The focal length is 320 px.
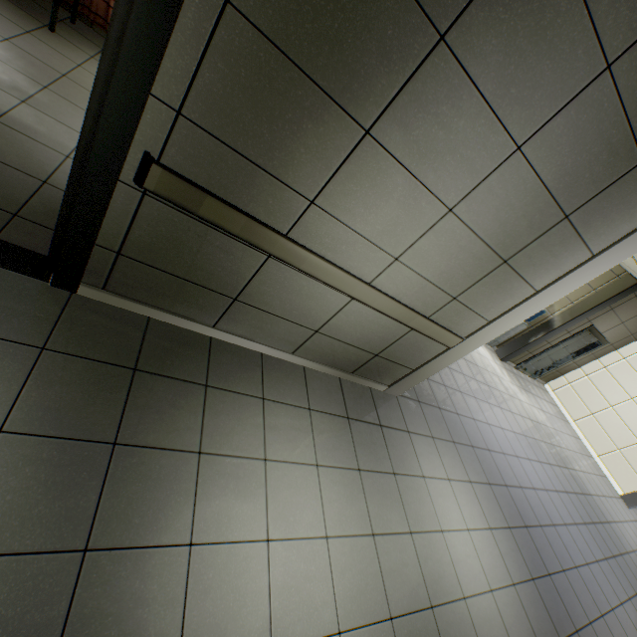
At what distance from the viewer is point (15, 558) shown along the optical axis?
1.35 metres

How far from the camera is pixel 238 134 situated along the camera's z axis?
1635 mm

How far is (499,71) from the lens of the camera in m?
1.59

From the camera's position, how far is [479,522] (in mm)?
3619

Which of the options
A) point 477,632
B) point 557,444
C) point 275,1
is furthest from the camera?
point 557,444

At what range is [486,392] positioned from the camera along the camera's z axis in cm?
636

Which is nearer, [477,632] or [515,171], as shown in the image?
[515,171]

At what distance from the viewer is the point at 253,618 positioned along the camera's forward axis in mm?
1751

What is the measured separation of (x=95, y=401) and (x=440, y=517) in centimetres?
328

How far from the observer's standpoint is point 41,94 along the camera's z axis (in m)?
3.19

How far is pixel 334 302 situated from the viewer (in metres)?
2.67

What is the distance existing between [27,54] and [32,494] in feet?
14.8

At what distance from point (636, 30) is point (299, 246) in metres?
2.00

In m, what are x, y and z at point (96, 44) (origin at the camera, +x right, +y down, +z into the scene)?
(-3.18, -3.92, 4.56)

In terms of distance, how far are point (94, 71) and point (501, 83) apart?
4950 mm

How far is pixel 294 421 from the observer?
2.76 m

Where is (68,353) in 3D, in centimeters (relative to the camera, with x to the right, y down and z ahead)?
(-153, 22, 194)

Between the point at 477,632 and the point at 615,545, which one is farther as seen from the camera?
the point at 615,545

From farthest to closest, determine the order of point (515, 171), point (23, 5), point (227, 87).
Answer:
1. point (23, 5)
2. point (515, 171)
3. point (227, 87)

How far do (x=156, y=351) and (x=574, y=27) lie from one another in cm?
300

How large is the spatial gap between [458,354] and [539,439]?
5000 millimetres

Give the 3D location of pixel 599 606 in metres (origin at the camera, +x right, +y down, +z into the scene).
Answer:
(3.72, 3.81, 4.21)

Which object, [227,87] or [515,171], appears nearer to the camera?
[227,87]
